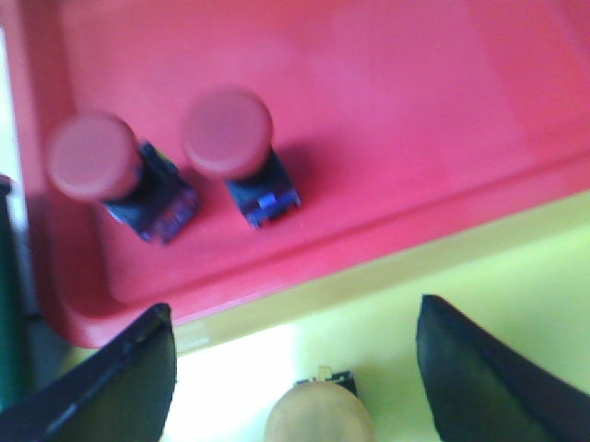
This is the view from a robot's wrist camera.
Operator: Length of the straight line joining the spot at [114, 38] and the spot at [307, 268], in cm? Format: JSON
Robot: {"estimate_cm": 21.0}
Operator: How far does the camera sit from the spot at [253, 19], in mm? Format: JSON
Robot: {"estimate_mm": 293}
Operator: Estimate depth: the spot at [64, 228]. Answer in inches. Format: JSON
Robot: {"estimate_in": 9.5}
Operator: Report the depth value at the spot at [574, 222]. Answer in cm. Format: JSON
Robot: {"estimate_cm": 22.7}
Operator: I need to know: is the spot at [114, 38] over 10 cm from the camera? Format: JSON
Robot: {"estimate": true}
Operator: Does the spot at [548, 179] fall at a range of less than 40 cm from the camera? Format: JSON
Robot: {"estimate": true}
